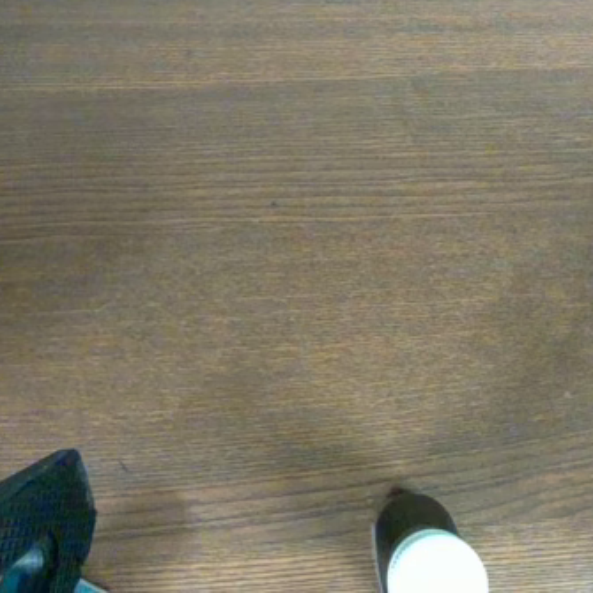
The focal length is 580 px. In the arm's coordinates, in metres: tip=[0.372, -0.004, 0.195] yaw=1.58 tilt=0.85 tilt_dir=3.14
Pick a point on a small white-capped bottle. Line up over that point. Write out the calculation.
Small white-capped bottle: pixel (429, 563)
Going straight down, the gripper lands at: (366, 502)
Gap right in the image ≈ 0.019 m
Gap up in the image ≈ -0.020 m
Image right, in the arm's axes = (cos(yaw), sin(yaw)) = (cos(1.58), sin(1.58)) = (-0.009, 1.000)
Image up, in the arm's axes = (-sin(yaw), cos(yaw)) = (-1.000, -0.009)
Move = gap right × image right + gap up × image up = 0.019 × (-0.009, 1.000) + (-0.020) × (-1.000, -0.009) = (0.020, 0.019) m
New position = tip + move = (0.372, -0.004) + (0.020, 0.019) = (0.392, 0.015) m
Distance to move = √(0.020² + 0.019²) = 0.028 m
Lined up to begin with (within 0.02 m)? 0.028 ≥ 0.02, so no
